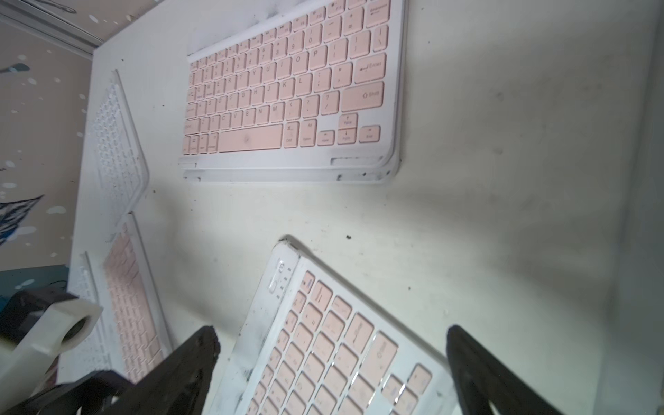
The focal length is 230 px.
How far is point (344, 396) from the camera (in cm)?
16.1
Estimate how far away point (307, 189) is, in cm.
18.8
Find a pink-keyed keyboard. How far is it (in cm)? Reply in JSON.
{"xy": [305, 72], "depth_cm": 18.4}
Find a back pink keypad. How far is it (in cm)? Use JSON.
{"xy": [316, 379], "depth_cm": 17.2}
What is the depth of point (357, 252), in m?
0.164
